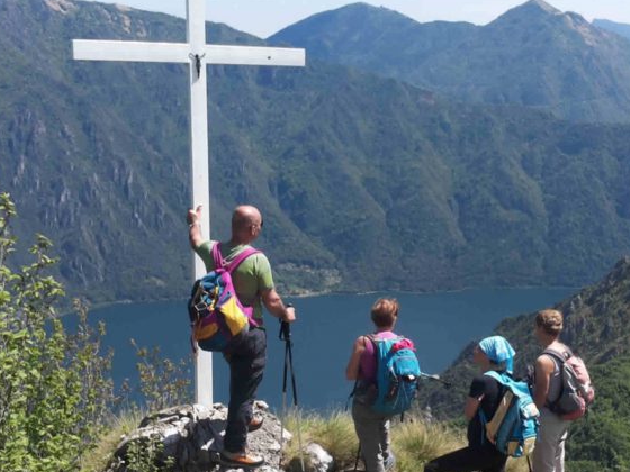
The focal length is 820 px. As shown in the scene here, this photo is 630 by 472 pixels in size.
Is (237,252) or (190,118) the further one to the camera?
(190,118)

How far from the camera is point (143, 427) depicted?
793 centimetres

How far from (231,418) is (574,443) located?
68.7 m

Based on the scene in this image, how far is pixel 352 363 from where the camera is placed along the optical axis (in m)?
7.05

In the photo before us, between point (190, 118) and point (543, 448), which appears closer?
point (543, 448)

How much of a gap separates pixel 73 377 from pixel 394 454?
157 inches

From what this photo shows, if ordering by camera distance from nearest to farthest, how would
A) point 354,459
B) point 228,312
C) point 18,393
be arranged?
point 18,393
point 228,312
point 354,459

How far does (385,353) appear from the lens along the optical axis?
6.95 metres

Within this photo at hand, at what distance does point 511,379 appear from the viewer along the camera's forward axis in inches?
267

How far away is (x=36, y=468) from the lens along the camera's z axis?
4639 millimetres

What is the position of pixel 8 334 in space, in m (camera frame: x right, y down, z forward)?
(-1.57, 0.51, 4.44)

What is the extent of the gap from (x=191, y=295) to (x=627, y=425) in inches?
2766

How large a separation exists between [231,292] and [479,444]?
8.12 ft

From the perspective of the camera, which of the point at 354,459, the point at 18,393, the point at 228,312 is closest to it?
the point at 18,393

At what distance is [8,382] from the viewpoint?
480 centimetres

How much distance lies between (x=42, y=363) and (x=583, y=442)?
7040cm

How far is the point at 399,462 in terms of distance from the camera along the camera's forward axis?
334 inches

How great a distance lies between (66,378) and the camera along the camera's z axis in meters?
5.60

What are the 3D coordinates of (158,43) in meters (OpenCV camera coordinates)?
(-1.57, -1.95, 8.56)

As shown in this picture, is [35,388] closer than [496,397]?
Yes

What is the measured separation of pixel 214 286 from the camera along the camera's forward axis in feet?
21.6

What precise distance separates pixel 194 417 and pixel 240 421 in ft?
2.73

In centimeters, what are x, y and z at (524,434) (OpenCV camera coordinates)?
(171, 162, 656)
